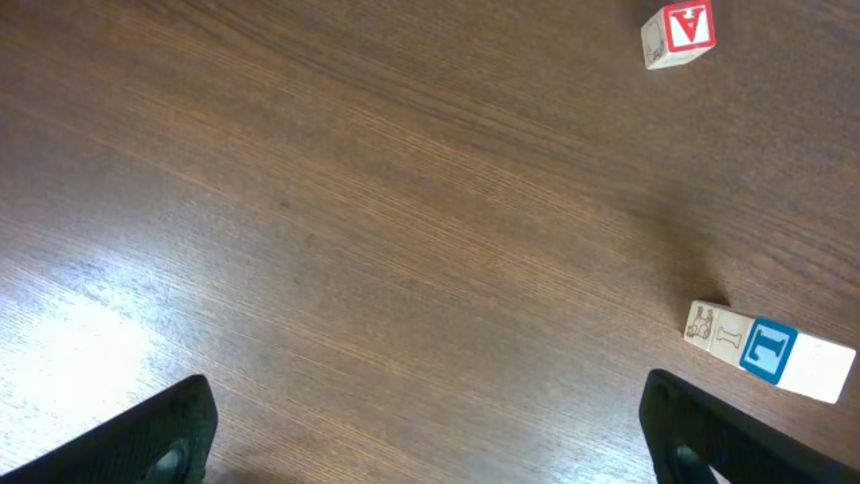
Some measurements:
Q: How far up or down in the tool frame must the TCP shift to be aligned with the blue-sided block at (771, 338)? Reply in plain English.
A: For the arm to point straight at the blue-sided block at (771, 338), its up/down shift in the end effector's frame is 76 mm down.
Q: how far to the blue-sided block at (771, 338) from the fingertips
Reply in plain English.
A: Measured at the fingertips, my distance to the blue-sided block at (771, 338) is 231 mm.
